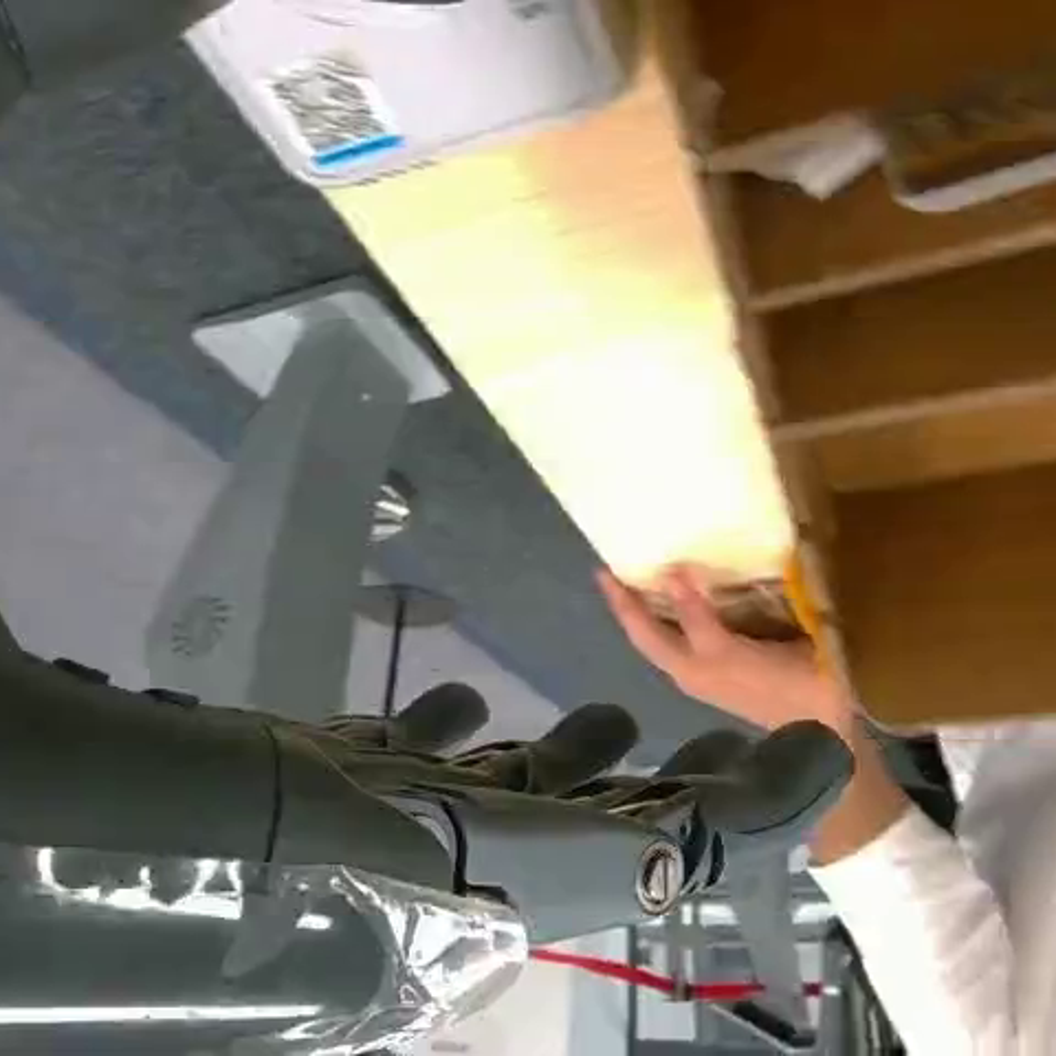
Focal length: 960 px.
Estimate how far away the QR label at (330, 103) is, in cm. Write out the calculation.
Physical size ≈ 2.2 cm
Opposite edges: (308, 62), (359, 157)
Size in pixels = √((359 − 308)² + (157 − 62)²) = 108 px
Distance from the camera = focal length × physical size / size in pixels = 960 × 2.2 / 108 = 19.6 cm
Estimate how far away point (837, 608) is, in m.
0.22
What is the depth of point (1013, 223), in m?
0.15
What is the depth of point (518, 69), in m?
0.19
